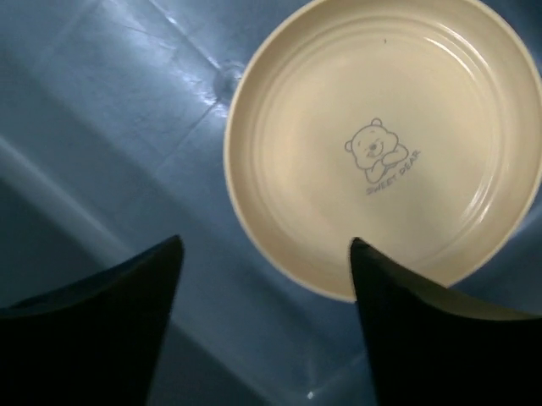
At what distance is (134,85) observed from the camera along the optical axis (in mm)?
225

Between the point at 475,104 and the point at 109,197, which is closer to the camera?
the point at 475,104

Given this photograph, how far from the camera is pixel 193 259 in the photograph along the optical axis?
0.827 ft

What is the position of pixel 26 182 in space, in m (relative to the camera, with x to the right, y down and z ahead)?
(-0.183, -0.013, 0.238)

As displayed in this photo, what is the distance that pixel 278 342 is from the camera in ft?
0.874

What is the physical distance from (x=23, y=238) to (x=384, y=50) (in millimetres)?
262

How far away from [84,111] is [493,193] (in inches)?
11.01

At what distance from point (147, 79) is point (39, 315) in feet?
0.647

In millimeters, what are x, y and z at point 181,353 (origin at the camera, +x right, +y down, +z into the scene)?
(-72, 113, 245)

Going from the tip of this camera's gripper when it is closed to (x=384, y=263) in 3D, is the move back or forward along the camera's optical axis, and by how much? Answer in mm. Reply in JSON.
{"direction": "back", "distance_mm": 41}

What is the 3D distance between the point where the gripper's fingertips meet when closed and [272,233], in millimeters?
80

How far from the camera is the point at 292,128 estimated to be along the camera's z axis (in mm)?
218

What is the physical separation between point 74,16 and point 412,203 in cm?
25.7

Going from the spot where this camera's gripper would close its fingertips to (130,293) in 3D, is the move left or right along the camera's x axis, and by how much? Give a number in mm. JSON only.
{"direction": "left", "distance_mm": 37}

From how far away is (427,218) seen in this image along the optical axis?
8.90 inches

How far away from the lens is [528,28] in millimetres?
202

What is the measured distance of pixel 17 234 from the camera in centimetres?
21.5

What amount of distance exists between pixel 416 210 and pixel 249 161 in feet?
0.388

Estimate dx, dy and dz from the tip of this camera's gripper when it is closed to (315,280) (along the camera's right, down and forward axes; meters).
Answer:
(0.031, 0.036, 0.080)

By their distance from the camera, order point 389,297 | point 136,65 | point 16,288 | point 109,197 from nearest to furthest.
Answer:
point 389,297
point 16,288
point 136,65
point 109,197

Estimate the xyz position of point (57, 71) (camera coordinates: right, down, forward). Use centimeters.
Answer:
(-15.1, -8.8, 22.4)

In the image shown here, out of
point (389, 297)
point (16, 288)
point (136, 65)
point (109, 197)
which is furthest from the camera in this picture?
point (109, 197)

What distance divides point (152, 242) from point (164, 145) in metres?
0.073

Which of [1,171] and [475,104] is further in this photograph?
[1,171]

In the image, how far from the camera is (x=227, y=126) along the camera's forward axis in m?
0.207

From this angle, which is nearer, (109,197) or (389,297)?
(389,297)

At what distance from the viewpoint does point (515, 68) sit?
0.617 ft
